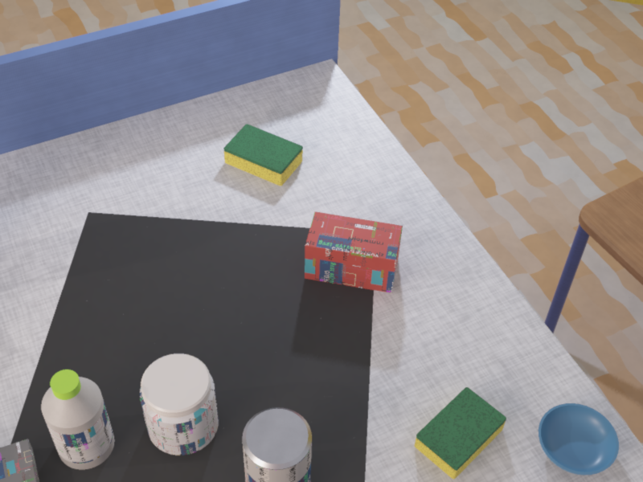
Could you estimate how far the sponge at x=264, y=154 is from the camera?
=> Somewhere near 53.6 inches.
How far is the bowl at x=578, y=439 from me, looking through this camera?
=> Around 42.8 inches.
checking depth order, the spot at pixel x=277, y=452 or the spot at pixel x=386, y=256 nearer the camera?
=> Going with the spot at pixel x=277, y=452.
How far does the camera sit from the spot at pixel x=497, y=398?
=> It's about 44.4 inches away.
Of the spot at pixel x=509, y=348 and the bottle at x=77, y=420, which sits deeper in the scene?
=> It's the spot at pixel x=509, y=348.
